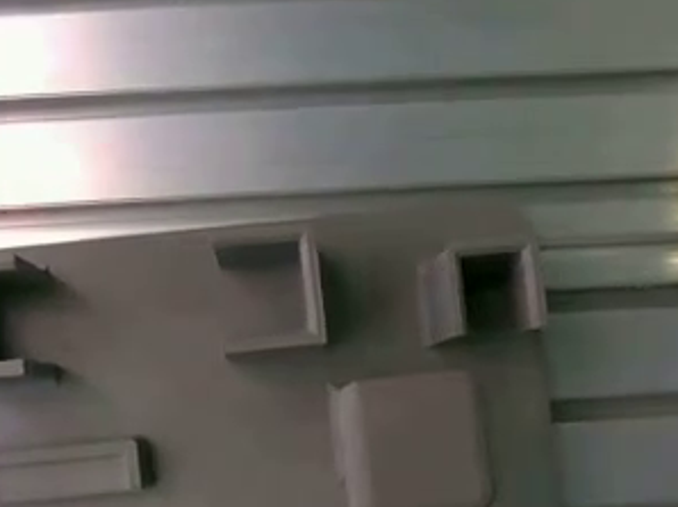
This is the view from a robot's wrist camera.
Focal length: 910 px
> What distance is there between the surface at (310, 107) and the surface at (422, 255)?
6.7 centimeters
> How far away does the surface at (55, 319) sit from the point where this was shot?
31.0 centimeters
> Please tell me the depth of the surface at (422, 255) as seen from the camera.
32.3 centimeters
> Work out how far the surface at (424, 467) is from the camera's viewpoint.
17.3 centimeters
